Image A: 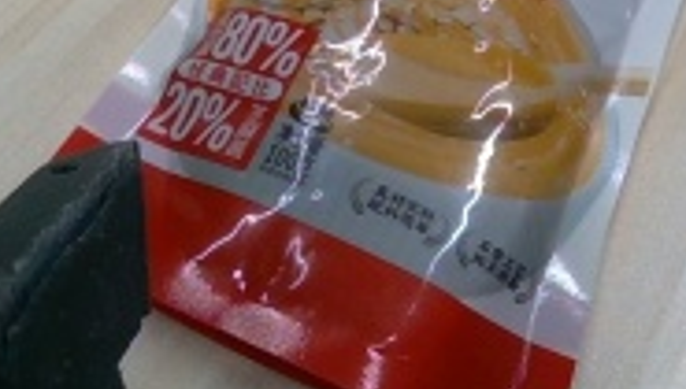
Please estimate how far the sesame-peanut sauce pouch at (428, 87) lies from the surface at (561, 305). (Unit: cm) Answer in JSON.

{"answer_cm": 4.3}

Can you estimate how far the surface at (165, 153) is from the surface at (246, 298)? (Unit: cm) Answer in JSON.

{"answer_cm": 3.0}

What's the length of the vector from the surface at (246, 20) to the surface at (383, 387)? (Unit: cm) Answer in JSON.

{"answer_cm": 6.9}

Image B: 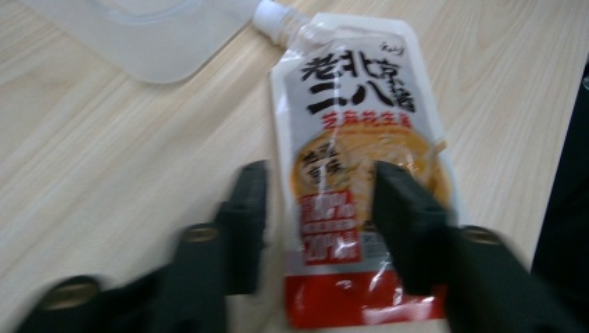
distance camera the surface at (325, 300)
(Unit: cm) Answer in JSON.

{"answer_cm": 11.7}

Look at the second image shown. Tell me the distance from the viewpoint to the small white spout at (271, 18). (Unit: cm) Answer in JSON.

{"answer_cm": 17.0}

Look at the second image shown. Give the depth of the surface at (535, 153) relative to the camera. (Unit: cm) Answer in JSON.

{"answer_cm": 17.3}

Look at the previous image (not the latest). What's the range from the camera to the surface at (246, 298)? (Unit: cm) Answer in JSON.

{"answer_cm": 12.6}

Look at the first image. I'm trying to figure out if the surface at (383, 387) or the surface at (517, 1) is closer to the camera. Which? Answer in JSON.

{"answer": "surface at (383, 387)"}

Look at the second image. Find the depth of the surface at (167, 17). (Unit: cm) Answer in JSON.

{"answer_cm": 11.0}

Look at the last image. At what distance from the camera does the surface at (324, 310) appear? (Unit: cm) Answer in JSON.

{"answer_cm": 11.6}

